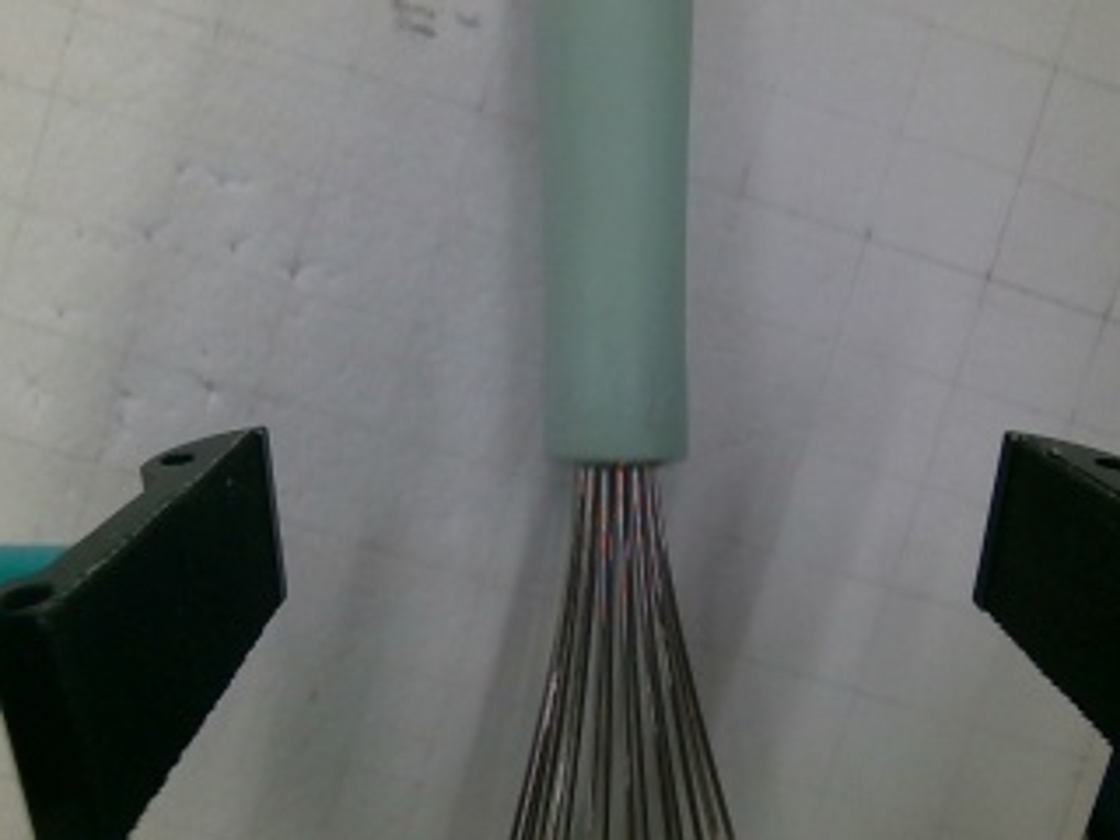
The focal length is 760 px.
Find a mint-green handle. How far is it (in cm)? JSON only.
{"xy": [610, 43], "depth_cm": 11.0}
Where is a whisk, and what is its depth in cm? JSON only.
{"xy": [610, 201], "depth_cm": 11.0}
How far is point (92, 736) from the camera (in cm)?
6.1
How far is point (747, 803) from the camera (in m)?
0.140
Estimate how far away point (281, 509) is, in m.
0.134
